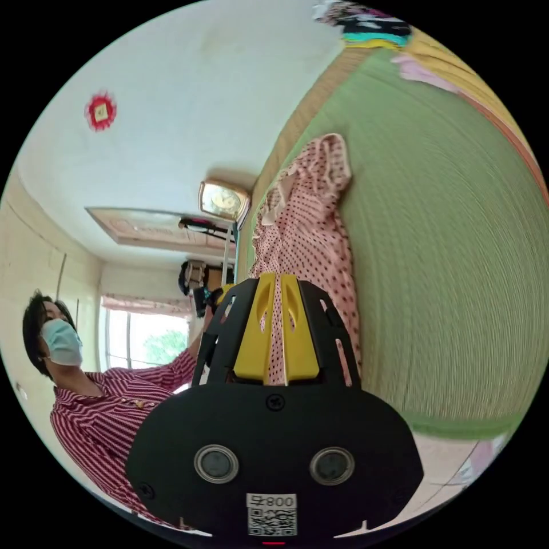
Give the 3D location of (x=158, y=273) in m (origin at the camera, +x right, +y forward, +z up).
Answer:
(-2.467, 2.802, 0.140)

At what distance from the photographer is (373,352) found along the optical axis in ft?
0.68

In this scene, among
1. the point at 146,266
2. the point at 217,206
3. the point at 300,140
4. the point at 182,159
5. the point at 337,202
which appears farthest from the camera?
the point at 146,266

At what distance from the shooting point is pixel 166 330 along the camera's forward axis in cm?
287.6

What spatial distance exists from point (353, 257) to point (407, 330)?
0.494 feet

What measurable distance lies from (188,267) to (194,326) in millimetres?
1332

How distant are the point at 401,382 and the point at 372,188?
0.31 metres

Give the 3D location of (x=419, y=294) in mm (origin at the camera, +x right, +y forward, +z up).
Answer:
(179, 157, -17)

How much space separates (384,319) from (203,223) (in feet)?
5.30

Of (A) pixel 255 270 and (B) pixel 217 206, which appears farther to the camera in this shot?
(B) pixel 217 206

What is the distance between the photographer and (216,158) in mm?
774

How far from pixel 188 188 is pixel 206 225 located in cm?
46.8

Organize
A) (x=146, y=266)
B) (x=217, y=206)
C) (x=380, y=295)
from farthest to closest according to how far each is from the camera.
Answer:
(x=146, y=266), (x=217, y=206), (x=380, y=295)

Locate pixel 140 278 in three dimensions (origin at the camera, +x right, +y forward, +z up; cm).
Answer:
(-283.7, 263.1, 4.6)

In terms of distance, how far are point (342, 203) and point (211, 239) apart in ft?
6.54

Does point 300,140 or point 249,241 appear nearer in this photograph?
point 300,140

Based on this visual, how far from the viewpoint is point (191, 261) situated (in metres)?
2.37

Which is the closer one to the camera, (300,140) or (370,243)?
(370,243)

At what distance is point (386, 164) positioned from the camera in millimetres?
193

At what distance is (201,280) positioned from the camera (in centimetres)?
239.8

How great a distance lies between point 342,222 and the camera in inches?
11.51

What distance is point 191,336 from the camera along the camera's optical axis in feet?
9.68

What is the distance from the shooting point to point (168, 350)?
112.32 inches
